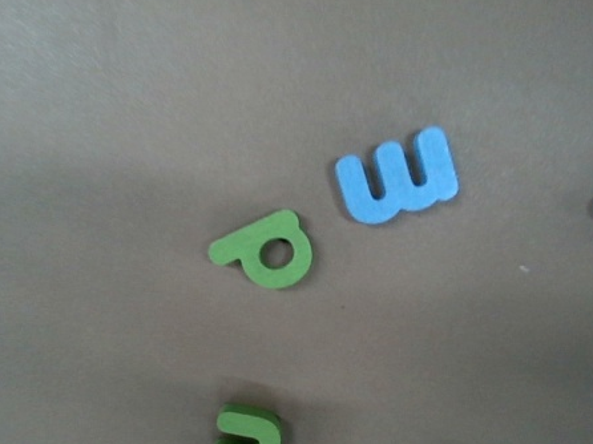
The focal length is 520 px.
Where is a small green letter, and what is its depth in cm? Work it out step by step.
Location: (242, 245)
Edges: (248, 224), (277, 287)
Size in pixels = sqrt((277 - 248)^2 + (287 - 224)^2) = 69 px
Real size ≈ 2.3 cm
Depth = focal length * real size / size in pixels = 520 * 2.3 / 69 = 17.3 cm
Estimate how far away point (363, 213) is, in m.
0.169
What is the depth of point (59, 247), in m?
0.180
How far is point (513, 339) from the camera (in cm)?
18.3
